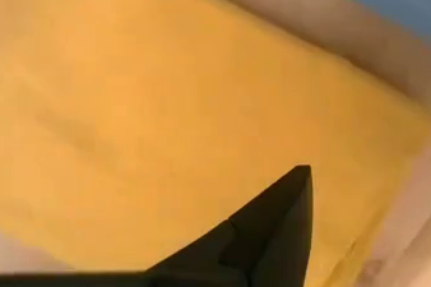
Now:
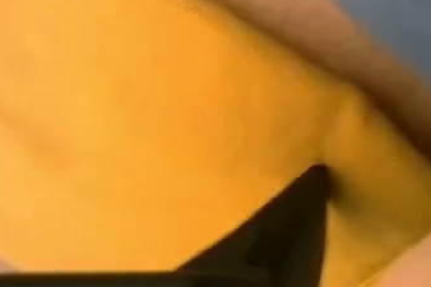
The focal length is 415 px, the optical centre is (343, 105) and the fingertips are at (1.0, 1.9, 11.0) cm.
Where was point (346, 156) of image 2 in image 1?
[337, 109]
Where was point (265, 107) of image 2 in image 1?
[271, 77]
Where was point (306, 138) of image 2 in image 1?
[303, 100]
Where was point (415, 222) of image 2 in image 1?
[402, 151]
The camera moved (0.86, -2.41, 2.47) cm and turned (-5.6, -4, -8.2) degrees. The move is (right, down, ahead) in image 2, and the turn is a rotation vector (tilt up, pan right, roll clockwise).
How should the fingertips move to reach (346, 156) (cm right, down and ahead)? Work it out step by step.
In image 1: (337, 109)
Lens distortion: small
Without the rotation = (337, 109) rotated by (5.6, 4, 8.2) degrees = (368, 70)
Disparity in y = 70 - 156 = -86 px
Pixels from centre = 70 - 105 = -35 px
Depth = (focal length * move down - pixels from centre * move ahead) / disparity = (415 * (-2.41) - (-35) * 2.47) / (-86) = (-1000.15 - (-86.45)) / (-86) = -913.7 / (-86) = 10.6 cm
Right of the camera = (x - centre x) * depth / focal length = (346 - 343) * 10.6 / 415 = 0.1 cm
Down from the camera = (y - centre y) * depth / focal length = (156 - 105) * 10.6 / 415 = 1.3 cm
Offset = (right, down, depth) - fingertips = (0.1, 1.3, 10.6) - (1.0, 1.9, 11.0) = (-0.9, -0.6, -0.4) cm
Would closing now pinch that exact spot? yes
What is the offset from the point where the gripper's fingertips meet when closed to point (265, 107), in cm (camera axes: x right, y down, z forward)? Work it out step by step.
In image 1: (271, 77)
Lens distortion: small
Without the rotation = (271, 77) rotated by (5.6, 4, 8.2) degrees = (307, 28)
Disparity in y = 28 - 107 = -79 px
Pixels from centre = 28 - 105 = -77 px
Depth = (focal length * move down - pixels from centre * move ahead) / disparity = (415 * (-2.41) - (-77) * 2.47) / (-79) = (-1000.15 - (-190.19)) / (-79) = -809.96 / (-79) = 10.3 cm
Right of the camera = (x - centre x) * depth / focal length = (265 - 343) * 10.3 / 415 = -1.9 cm
Down from the camera = (y - centre y) * depth / focal length = (107 - 105) * 10.3 / 415 = 0.0 cm
Offset = (right, down, depth) - fingertips = (-1.9, 0.0, 10.3) - (1.0, 1.9, 11.0) = (-2.9, -1.9, -0.7) cm
Would closing now pinch that exact spot? no
